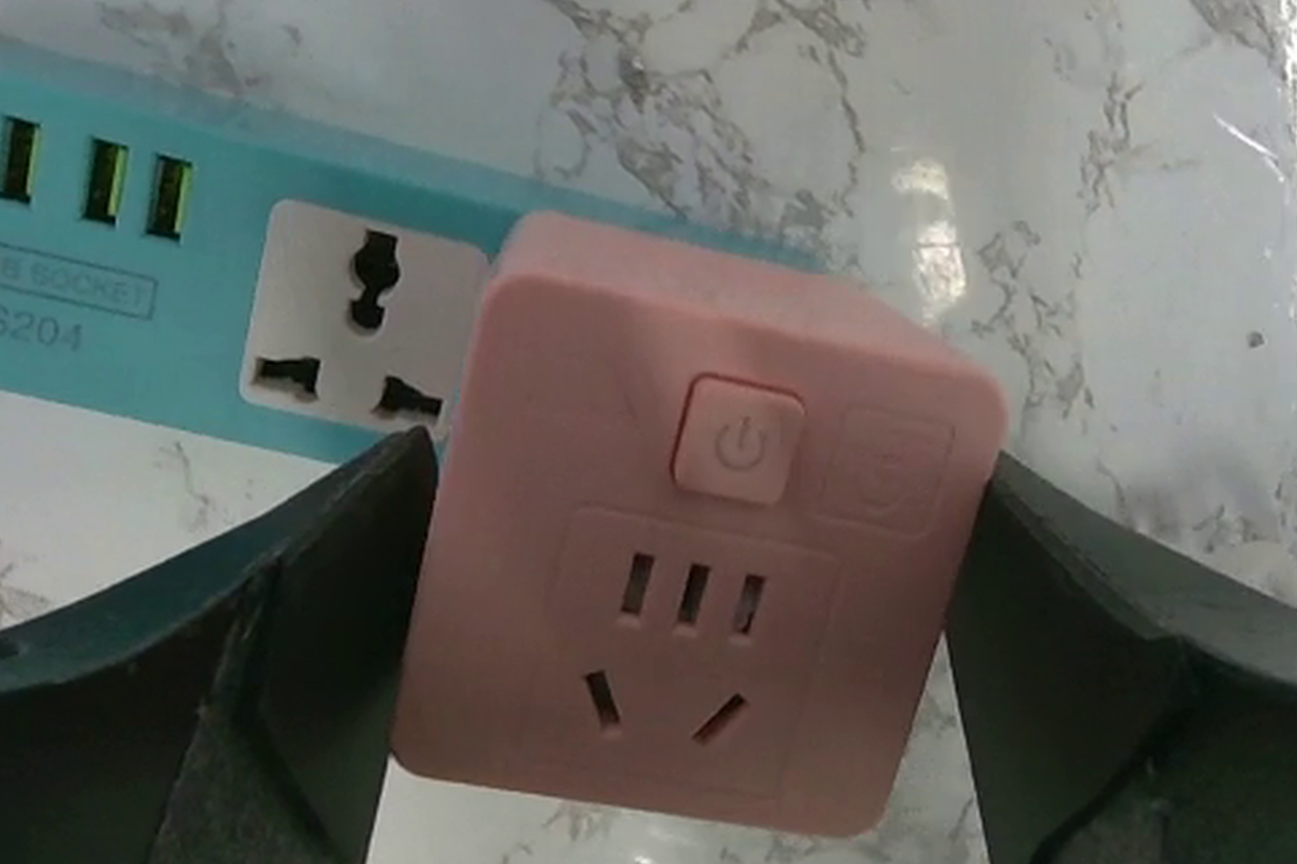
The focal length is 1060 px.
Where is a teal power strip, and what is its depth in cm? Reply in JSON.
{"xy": [57, 230], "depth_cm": 16.3}
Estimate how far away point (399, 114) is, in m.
0.187
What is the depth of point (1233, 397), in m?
0.217
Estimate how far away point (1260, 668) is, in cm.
6.9
